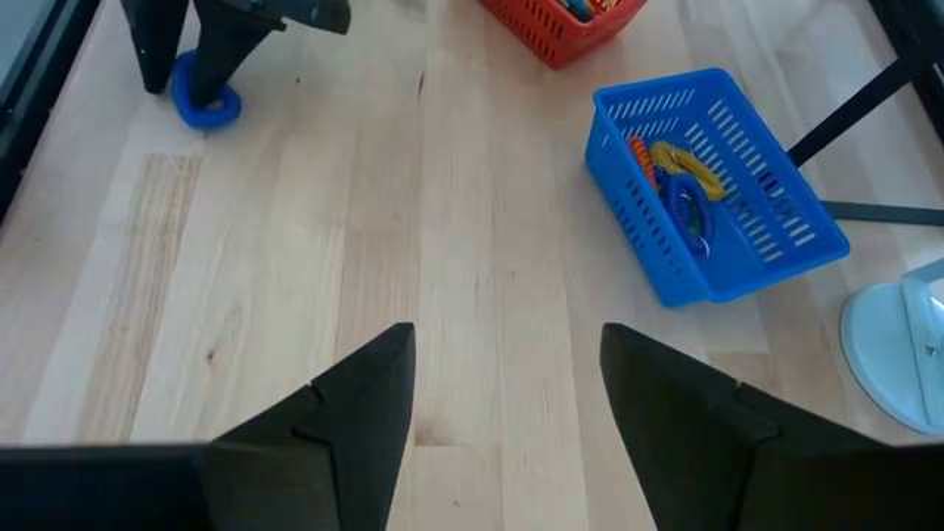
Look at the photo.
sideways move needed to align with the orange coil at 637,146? 10.0 cm to the right, roughly.
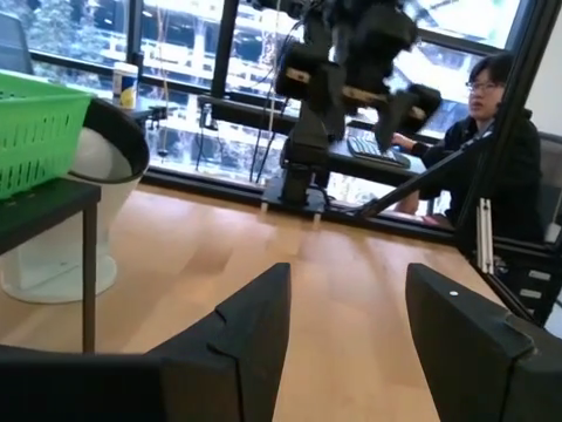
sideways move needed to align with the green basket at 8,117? 16.4 cm to the left, roughly.
